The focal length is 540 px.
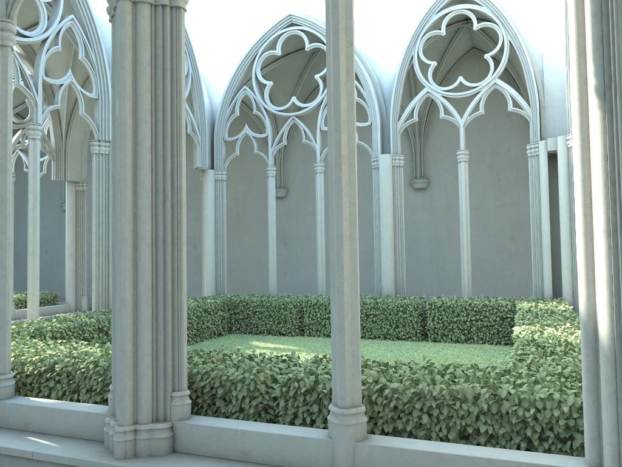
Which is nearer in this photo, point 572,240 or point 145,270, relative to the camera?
point 145,270

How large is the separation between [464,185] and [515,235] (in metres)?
4.43

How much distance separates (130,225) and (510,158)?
43.8 ft

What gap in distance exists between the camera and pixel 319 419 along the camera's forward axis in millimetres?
4090

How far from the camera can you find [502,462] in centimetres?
324

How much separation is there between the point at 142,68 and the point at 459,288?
43.0 feet

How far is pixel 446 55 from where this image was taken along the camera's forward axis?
48.2ft

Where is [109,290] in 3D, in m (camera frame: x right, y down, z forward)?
(-3.79, 1.08, 10.10)

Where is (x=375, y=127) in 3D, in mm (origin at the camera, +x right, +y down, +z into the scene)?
(1479, -2409, 12313)

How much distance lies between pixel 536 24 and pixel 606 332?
36.0ft

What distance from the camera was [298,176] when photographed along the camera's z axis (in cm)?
1763

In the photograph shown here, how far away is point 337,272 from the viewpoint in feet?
12.0

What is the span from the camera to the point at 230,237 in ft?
60.7

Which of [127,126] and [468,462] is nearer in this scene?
[468,462]

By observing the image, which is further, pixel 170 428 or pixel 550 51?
pixel 550 51

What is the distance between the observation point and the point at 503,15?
11.3 m

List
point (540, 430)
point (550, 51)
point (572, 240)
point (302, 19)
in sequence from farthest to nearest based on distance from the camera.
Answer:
point (302, 19) > point (550, 51) > point (572, 240) > point (540, 430)

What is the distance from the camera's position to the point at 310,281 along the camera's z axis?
56.9ft

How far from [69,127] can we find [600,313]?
1510cm

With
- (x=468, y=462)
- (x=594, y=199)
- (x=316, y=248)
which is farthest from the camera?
(x=316, y=248)

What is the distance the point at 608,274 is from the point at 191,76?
11.7 m

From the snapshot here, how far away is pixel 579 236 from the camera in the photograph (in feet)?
10.4

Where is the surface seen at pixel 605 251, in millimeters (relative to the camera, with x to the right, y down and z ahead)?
(1651, 101, 3022)
